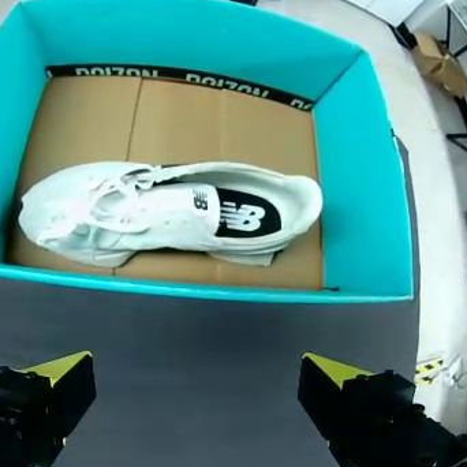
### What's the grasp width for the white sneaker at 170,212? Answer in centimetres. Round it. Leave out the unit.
7

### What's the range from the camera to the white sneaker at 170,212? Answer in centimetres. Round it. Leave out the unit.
24

